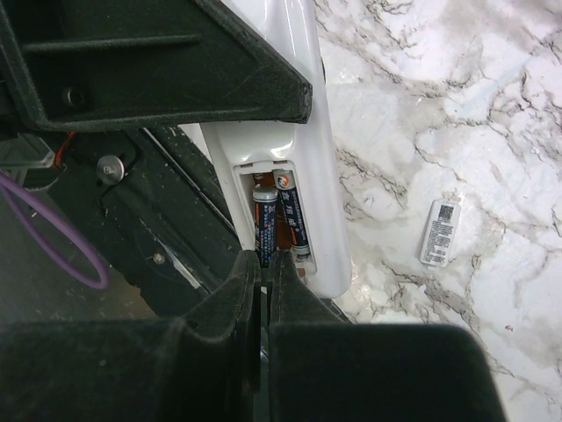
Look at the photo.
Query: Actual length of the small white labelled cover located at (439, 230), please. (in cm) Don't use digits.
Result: six centimetres
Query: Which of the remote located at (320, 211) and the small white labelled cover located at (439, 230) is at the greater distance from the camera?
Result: the small white labelled cover
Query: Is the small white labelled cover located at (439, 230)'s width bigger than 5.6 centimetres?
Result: no
